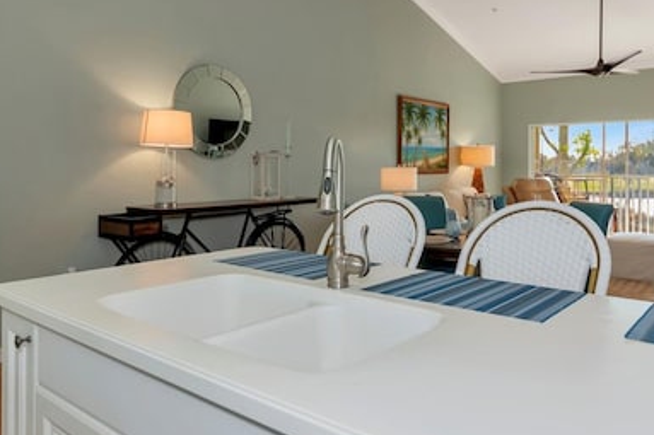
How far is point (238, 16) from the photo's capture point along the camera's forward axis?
457 cm

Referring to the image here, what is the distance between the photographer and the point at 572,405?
2.29 feet

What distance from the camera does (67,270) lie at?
3767mm

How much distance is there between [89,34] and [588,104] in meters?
6.96

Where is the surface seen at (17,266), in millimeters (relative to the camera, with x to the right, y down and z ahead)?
(-1884, 287, 3590)

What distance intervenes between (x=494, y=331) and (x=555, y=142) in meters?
8.28

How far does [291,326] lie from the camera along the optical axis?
1.25 meters

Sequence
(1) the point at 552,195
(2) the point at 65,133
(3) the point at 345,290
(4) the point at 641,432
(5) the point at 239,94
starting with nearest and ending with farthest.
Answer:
(4) the point at 641,432 → (3) the point at 345,290 → (2) the point at 65,133 → (5) the point at 239,94 → (1) the point at 552,195

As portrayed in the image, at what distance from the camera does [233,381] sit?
0.80 metres

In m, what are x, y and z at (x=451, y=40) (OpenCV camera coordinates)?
(1.69, -2.41, 7.19)

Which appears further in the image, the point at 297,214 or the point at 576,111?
the point at 576,111

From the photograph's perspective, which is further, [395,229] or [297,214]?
[297,214]

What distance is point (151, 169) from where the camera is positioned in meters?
4.14

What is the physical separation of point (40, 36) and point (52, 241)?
130 cm

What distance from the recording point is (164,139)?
3.84 m

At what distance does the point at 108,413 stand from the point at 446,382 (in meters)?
0.65

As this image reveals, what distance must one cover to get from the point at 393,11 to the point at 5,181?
4328 mm

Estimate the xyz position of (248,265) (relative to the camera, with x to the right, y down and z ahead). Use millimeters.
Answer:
(-231, 137, 1699)

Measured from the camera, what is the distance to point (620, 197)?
788 cm

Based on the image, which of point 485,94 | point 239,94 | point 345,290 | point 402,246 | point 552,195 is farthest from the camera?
point 485,94

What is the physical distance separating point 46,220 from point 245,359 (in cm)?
325

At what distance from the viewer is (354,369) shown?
2.69 ft

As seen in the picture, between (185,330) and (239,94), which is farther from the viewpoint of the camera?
(239,94)
